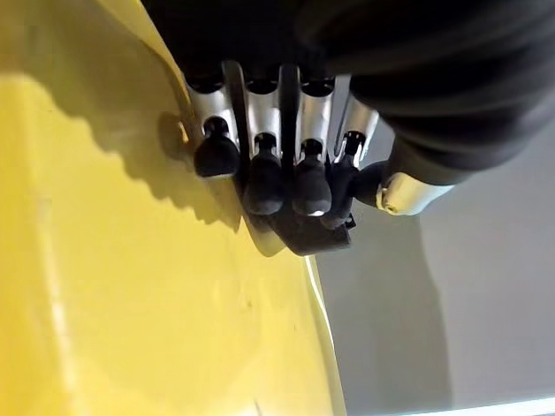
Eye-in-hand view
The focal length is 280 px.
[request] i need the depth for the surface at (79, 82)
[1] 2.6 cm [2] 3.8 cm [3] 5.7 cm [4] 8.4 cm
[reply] [4] 8.4 cm
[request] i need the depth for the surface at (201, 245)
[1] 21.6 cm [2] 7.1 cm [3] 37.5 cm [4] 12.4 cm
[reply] [4] 12.4 cm
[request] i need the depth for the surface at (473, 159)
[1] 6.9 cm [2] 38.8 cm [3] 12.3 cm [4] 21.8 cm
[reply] [1] 6.9 cm
